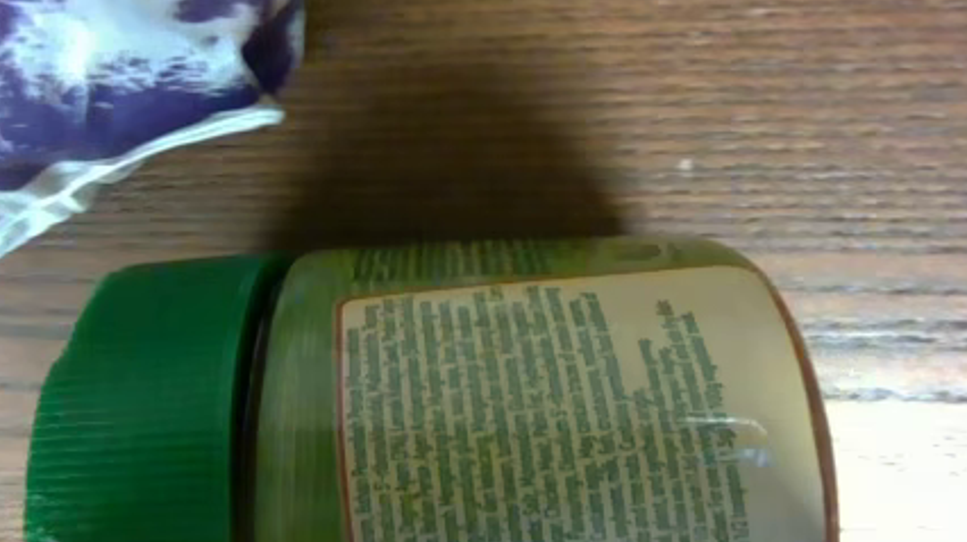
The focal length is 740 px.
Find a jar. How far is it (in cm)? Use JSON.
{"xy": [432, 470], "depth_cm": 7.3}
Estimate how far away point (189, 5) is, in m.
0.075
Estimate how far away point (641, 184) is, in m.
0.125
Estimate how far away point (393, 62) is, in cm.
12.0
